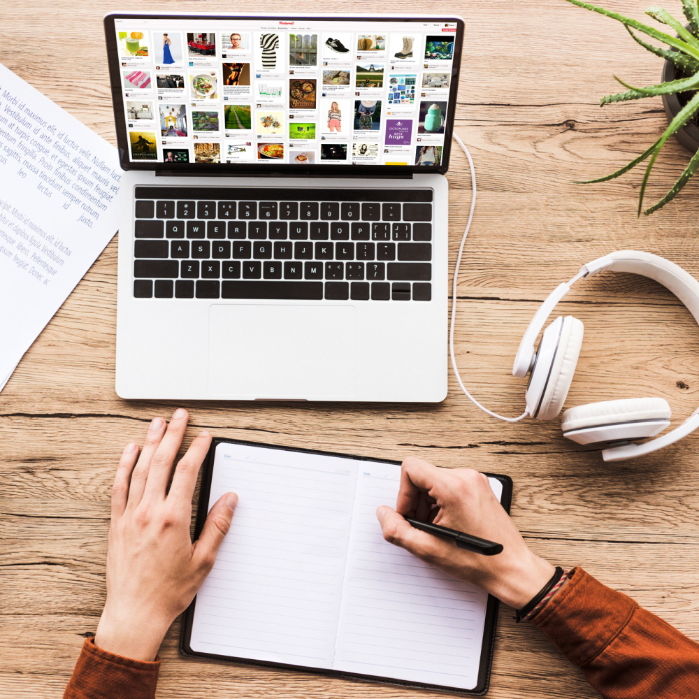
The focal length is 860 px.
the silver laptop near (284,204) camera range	78.5 centimeters
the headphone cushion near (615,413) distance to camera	73.7 centimeters
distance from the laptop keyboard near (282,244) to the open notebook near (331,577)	30.7 centimeters
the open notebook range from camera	78.4 centimeters
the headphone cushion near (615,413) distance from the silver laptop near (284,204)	34.7 centimeters
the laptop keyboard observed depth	78.2 centimeters
